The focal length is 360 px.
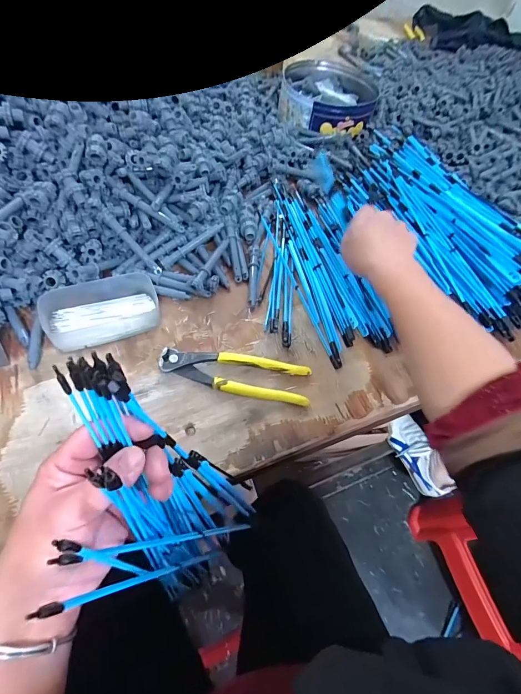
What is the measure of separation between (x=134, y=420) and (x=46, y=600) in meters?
0.11

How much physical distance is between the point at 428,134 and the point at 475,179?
19.5cm

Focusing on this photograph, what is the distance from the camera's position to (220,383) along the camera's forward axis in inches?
14.87

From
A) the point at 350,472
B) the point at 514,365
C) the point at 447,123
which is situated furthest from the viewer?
the point at 350,472

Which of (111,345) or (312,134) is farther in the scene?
(312,134)

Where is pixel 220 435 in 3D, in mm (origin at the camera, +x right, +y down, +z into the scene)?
(-41, 91, 364)

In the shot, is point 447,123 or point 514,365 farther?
point 447,123

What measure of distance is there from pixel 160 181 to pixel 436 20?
1.47 m

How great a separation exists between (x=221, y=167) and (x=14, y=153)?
0.870 feet

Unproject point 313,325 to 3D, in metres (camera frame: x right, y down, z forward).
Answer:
(0.067, -0.027, 0.448)

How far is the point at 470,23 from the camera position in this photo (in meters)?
1.24

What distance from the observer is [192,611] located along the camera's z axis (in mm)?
903

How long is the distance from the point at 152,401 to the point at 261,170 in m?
0.43

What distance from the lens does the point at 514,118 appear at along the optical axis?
869mm

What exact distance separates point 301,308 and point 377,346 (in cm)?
10.7

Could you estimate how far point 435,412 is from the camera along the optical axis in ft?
0.99

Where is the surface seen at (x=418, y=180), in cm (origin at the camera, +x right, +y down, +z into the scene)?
(23.1, -24.4, 51.9)

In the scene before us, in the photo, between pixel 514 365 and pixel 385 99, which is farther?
pixel 385 99

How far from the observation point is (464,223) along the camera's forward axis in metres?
0.47

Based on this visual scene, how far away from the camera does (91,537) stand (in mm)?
212

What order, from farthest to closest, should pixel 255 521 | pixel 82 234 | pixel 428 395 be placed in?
pixel 255 521 > pixel 82 234 > pixel 428 395

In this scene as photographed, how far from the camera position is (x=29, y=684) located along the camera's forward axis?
19.7 cm

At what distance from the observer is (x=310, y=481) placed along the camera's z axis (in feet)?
3.23
